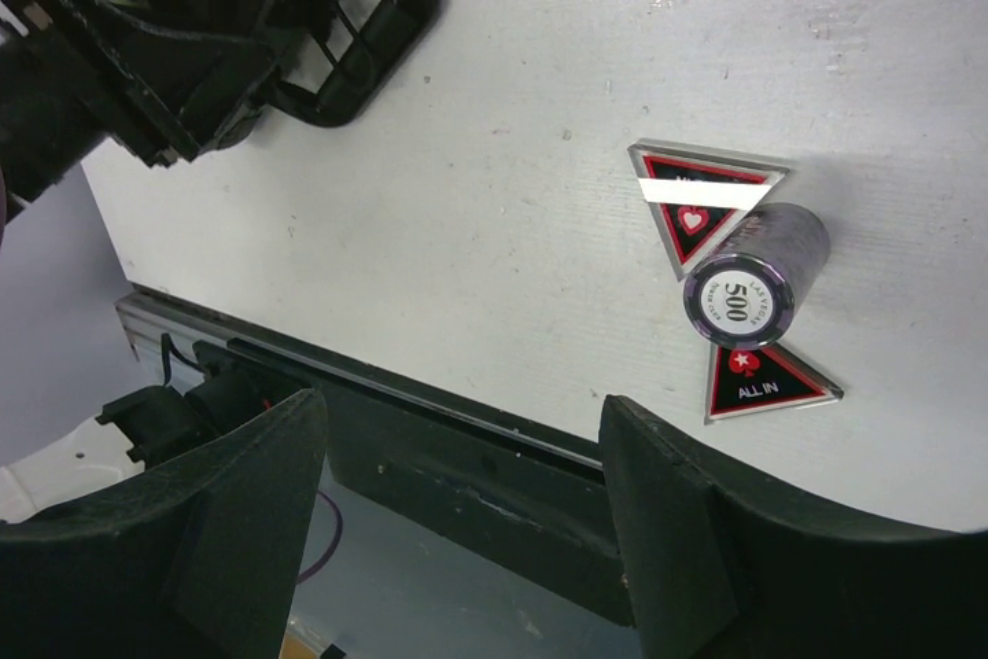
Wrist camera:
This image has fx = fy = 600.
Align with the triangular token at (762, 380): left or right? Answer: right
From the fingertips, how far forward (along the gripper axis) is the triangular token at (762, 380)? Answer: 8.7 centimeters
